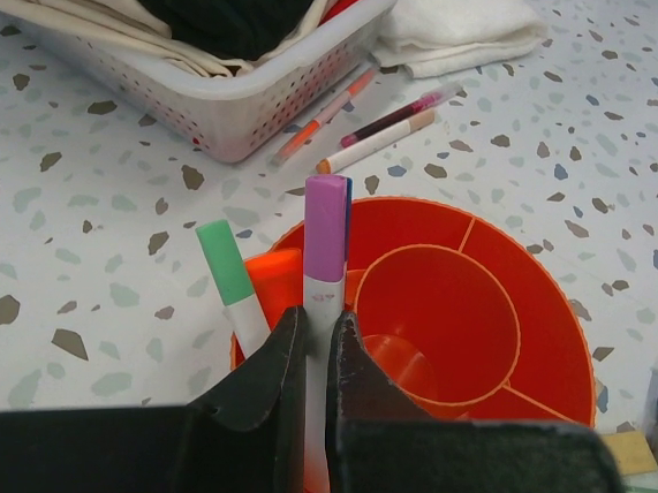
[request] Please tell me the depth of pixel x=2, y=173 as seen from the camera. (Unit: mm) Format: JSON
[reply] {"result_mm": 318}
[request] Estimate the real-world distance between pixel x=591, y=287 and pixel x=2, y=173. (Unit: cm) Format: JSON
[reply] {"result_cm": 42.5}
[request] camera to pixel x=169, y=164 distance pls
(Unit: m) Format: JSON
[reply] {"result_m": 0.338}
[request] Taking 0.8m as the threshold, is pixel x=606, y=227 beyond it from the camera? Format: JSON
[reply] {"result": false}
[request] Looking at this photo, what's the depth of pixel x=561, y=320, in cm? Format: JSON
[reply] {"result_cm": 20.0}
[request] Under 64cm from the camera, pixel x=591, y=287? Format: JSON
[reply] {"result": true}
